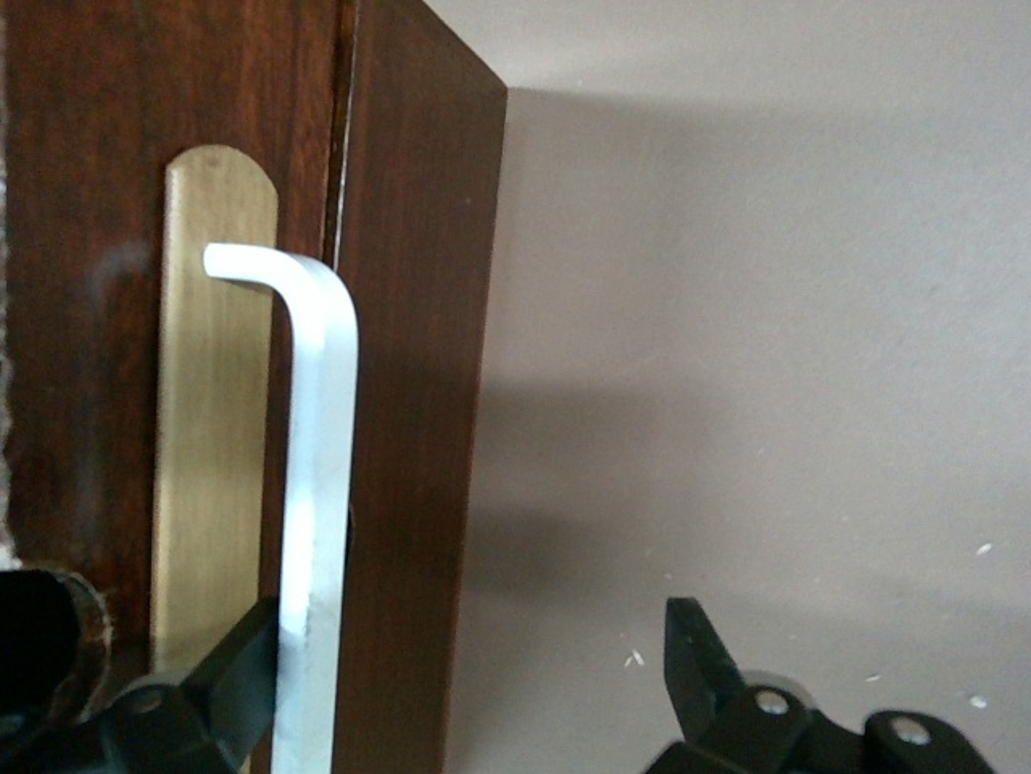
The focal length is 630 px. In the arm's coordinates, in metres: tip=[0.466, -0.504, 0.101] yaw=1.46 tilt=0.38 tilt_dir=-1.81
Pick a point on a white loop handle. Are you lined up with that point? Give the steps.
White loop handle: at (316, 486)
Going straight down, the gripper lands at: (591, 528)
Error right in the image ≈ -0.020 m
Error up in the image ≈ 0.044 m
Image right, in the arm's axes = (cos(yaw), sin(yaw)) = (cos(1.46), sin(1.46)) = (0.111, 0.994)
Image up, in the arm's axes = (-sin(yaw), cos(yaw)) = (-0.994, 0.111)
Move = error right × image right + error up × image up = -0.020 × (0.111, 0.994) + 0.044 × (-0.994, 0.111) = (-0.046, -0.015) m
Target = tip + move = (0.466, -0.504) + (-0.046, -0.015) = (0.420, -0.519) m
Distance to move = √((-0.046)² + (-0.015)²) = 0.048 m
Lined up (within 0.02 m)? 0.048 ≥ 0.02, so no
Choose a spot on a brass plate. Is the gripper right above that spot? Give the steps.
Brass plate: at (208, 402)
Going straight down, the gripper lands at: (591, 528)
Error right in the image ≈ -0.049 m
Error up in the image ≈ 0.062 m
Image right, in the arm's axes = (cos(yaw), sin(yaw)) = (cos(1.46), sin(1.46)) = (0.111, 0.994)
Image up, in the arm's axes = (-sin(yaw), cos(yaw)) = (-0.994, 0.111)
Move = error right × image right + error up × image up = -0.049 × (0.111, 0.994) + 0.062 × (-0.994, 0.111) = (-0.067, -0.042) m
Target = tip + move = (0.466, -0.504) + (-0.067, -0.042) = (0.399, -0.546) m
Distance to move = √((-0.067)² + (-0.042)²) = 0.079 m
Lined up (within 0.02 m)? 0.079 ≥ 0.02, so no
